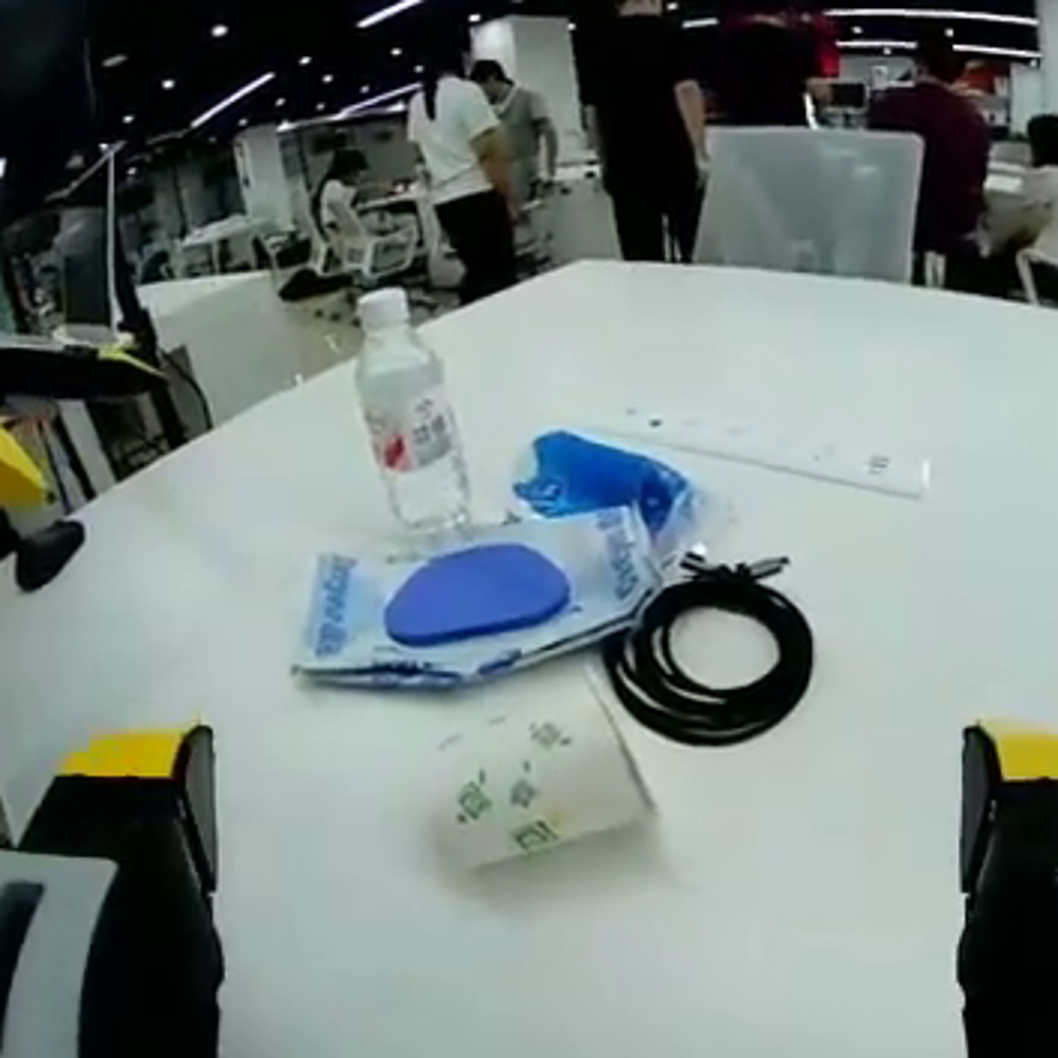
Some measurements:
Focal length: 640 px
width of the bottle near (397, 373) (centimetres)? Format: JSON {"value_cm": 5.7}
